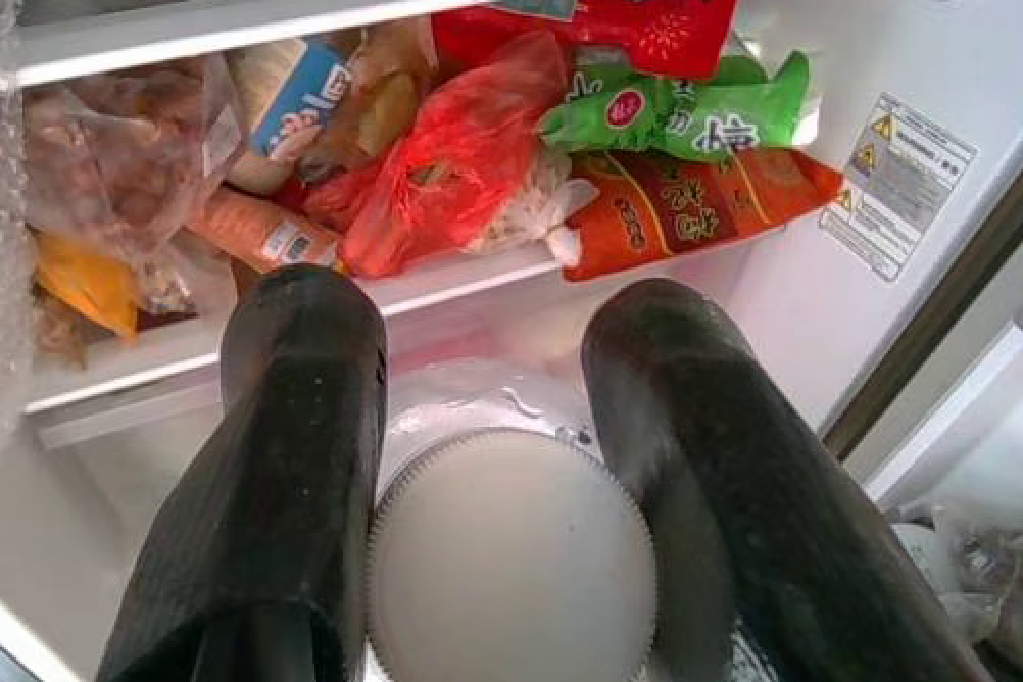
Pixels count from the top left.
Edge to edge, the red plastic bag at x=440, y=186 spans 3 inches.
